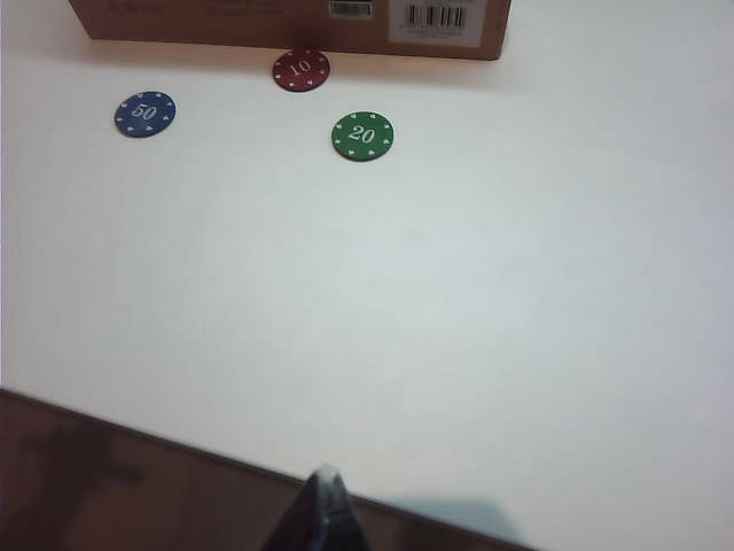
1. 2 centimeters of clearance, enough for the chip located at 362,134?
No.
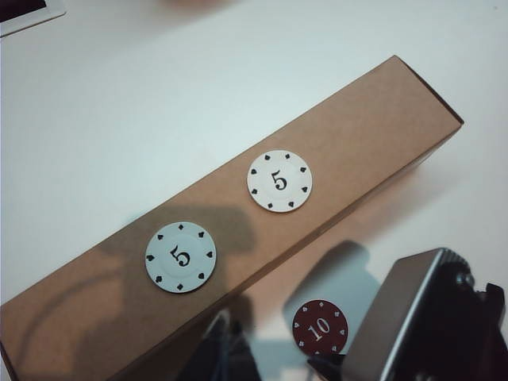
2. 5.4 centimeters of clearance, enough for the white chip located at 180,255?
Yes.
